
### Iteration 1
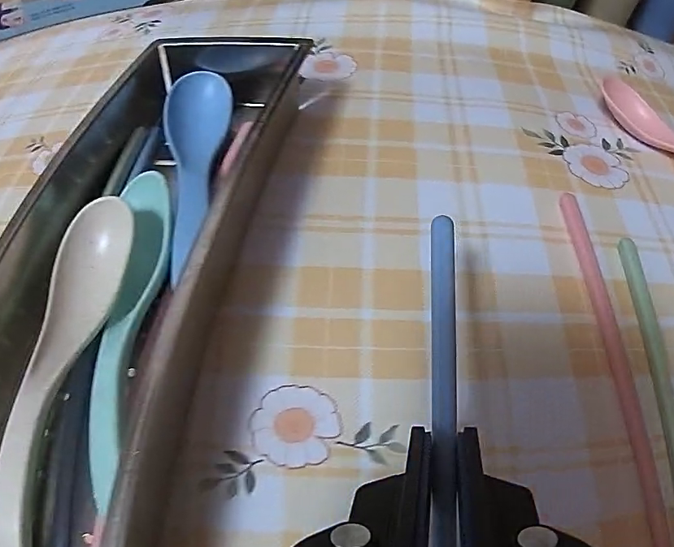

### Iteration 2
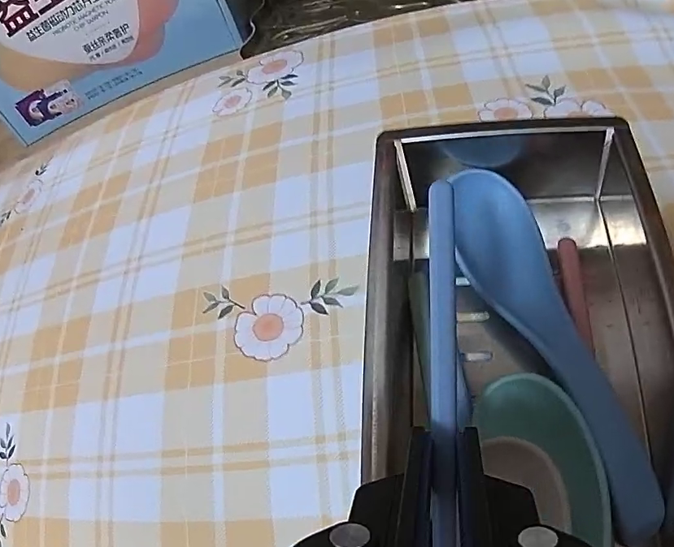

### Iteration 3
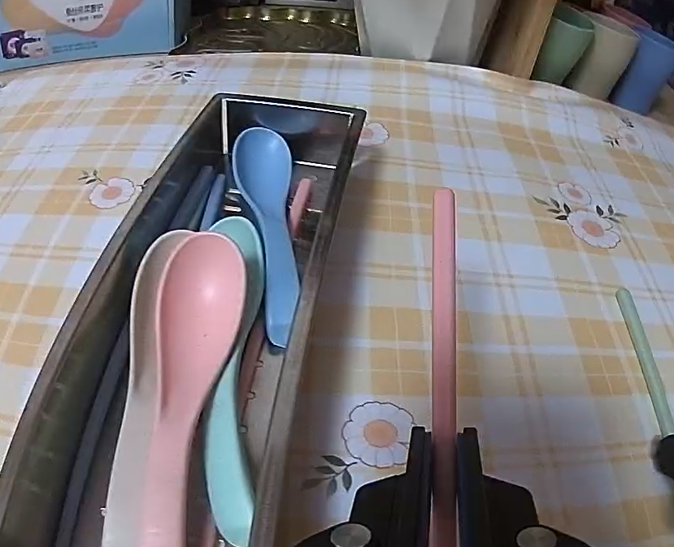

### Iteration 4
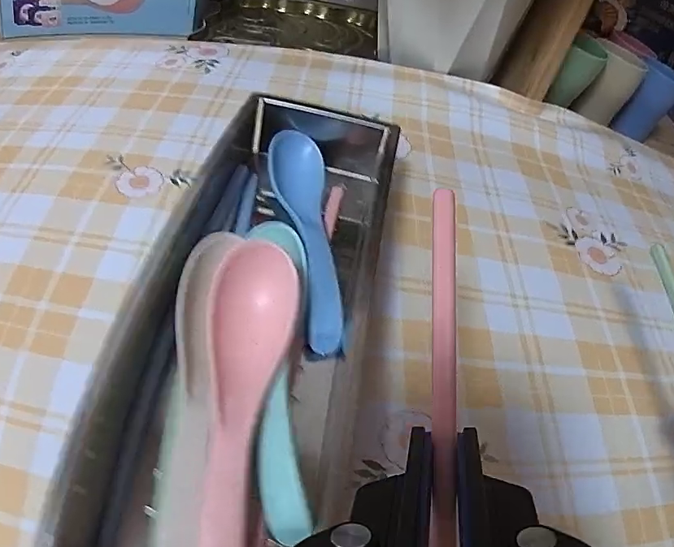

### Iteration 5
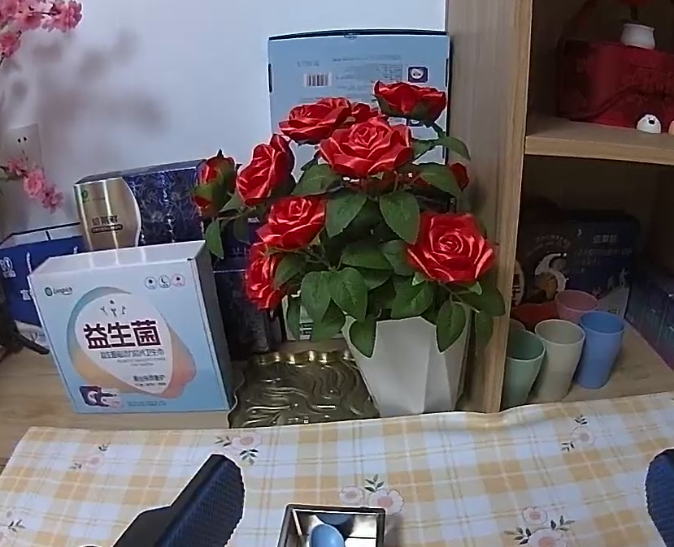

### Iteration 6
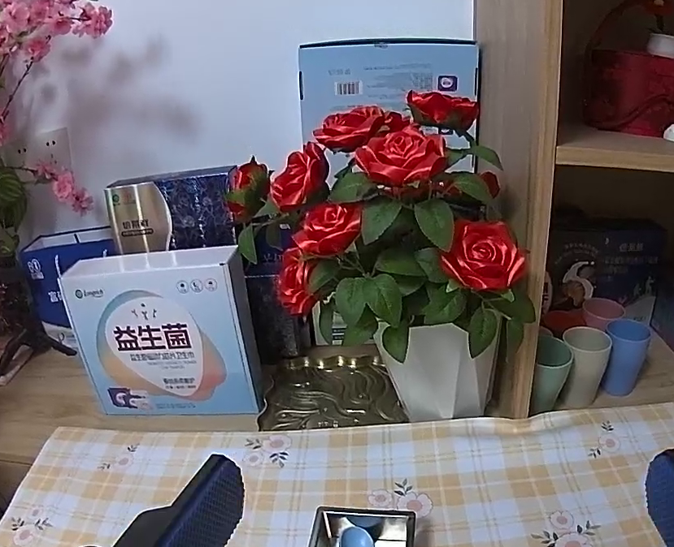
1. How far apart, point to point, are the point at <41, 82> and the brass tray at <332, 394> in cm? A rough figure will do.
Roughly 83 centimeters.
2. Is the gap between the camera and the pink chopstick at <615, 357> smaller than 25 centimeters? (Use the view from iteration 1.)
Yep.
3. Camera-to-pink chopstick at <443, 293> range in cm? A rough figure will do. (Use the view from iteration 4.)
Roughly 15 centimeters.
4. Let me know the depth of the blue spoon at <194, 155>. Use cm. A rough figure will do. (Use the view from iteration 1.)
Roughly 23 centimeters.
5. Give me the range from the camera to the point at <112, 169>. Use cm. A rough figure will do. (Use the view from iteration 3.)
Roughly 30 centimeters.
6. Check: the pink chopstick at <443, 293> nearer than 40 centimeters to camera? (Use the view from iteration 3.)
Yep.
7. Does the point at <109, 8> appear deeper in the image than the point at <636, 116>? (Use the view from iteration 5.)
Yep.
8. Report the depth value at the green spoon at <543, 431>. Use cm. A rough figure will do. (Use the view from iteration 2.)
Roughly 13 centimeters.
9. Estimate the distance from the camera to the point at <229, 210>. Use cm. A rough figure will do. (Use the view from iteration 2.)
Roughly 25 centimeters.
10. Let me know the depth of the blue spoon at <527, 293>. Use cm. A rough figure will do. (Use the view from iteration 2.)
Roughly 16 centimeters.
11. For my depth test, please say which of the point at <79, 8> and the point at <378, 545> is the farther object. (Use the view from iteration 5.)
The point at <79, 8>.
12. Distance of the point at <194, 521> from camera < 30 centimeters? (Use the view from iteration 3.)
Yep.
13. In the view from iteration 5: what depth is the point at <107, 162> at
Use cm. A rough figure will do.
Roughly 85 centimeters.
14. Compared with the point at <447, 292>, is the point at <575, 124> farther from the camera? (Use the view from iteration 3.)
Yep.
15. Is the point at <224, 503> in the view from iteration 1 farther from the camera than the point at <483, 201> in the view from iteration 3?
Nope.
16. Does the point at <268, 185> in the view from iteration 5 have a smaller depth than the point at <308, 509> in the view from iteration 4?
Nope.
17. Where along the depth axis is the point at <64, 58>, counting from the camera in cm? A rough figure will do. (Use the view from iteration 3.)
Roughly 49 centimeters.
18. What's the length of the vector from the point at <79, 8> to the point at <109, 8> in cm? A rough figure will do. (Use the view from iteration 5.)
Roughly 19 centimeters.
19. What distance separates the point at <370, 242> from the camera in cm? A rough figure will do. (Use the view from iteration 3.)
Roughly 27 centimeters.
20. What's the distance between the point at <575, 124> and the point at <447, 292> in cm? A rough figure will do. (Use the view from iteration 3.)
Roughly 33 centimeters.
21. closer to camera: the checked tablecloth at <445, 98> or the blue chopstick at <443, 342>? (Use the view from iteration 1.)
The blue chopstick.
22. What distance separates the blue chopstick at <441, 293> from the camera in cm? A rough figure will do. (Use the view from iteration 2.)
Roughly 12 centimeters.
